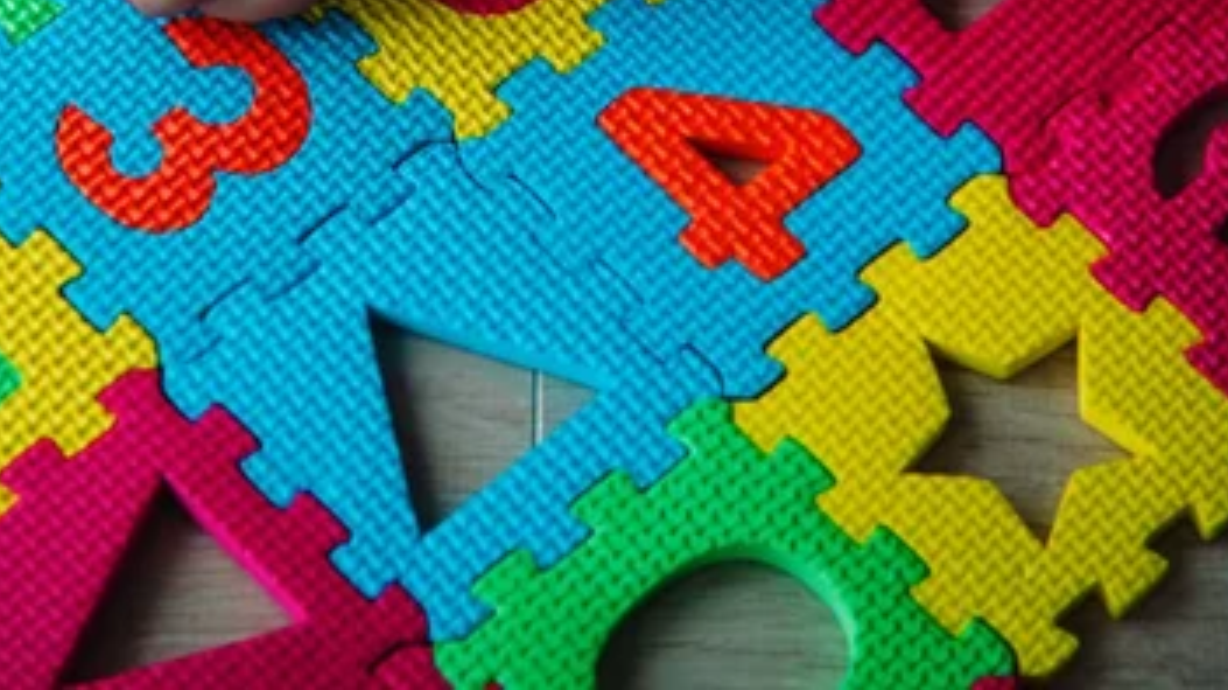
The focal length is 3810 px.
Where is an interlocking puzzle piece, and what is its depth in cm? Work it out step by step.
Location: (453, 302)
Endpoints: (166, 359), (711, 394)
Apparent span = √((711 − 166)² + (394 − 359)²) = 546 px
Actual span ≈ 11.7 cm
Distance from the camera = focal length × actual span ÷ apparent span = 3810 × 11.7 ÷ 546 = 81.6 cm
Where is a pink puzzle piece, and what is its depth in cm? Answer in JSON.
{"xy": [1033, 15], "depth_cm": 85.3}
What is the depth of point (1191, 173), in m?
0.844
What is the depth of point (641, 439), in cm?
80.6
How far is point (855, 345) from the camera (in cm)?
81.6
